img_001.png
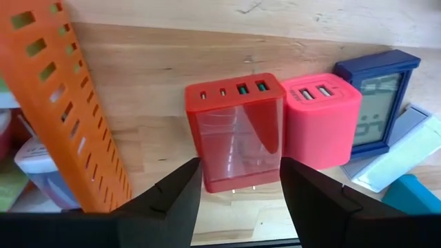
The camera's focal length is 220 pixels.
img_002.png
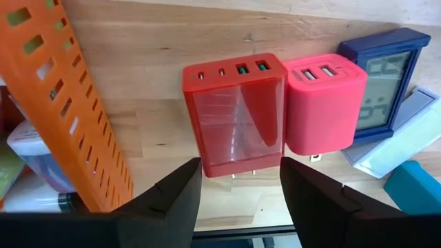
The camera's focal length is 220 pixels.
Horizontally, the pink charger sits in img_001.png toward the right.
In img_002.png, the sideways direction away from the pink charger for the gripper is left.
